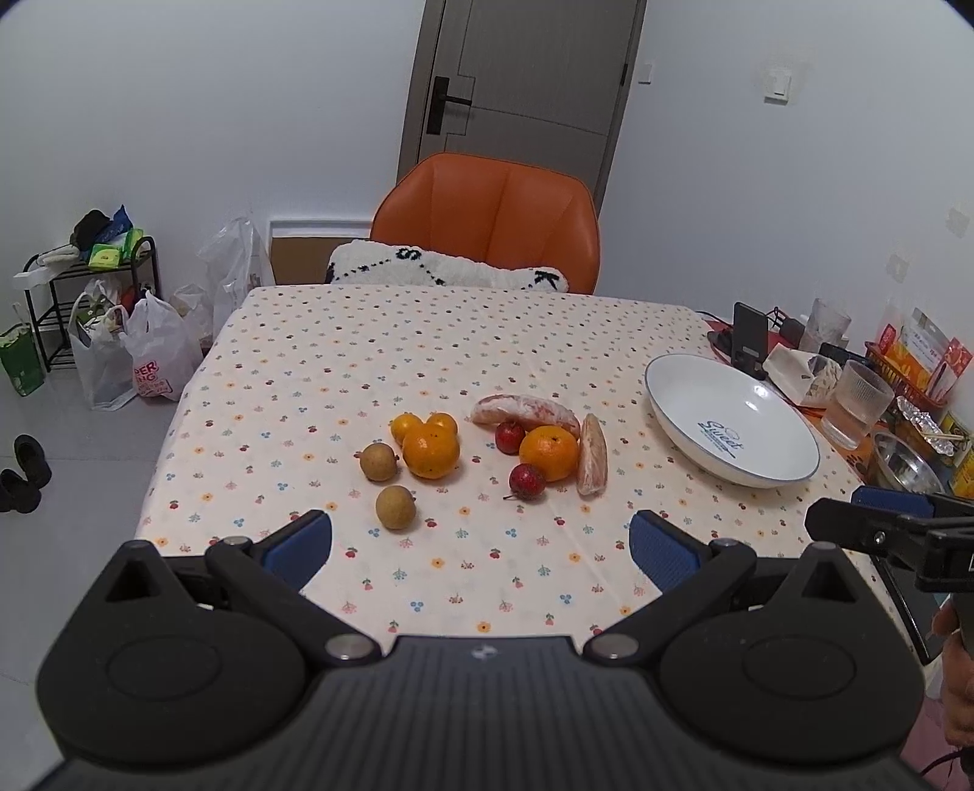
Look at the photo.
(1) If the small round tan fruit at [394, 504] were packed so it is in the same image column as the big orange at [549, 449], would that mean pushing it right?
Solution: Yes
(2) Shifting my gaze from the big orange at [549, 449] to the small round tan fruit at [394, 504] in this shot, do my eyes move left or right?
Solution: Left
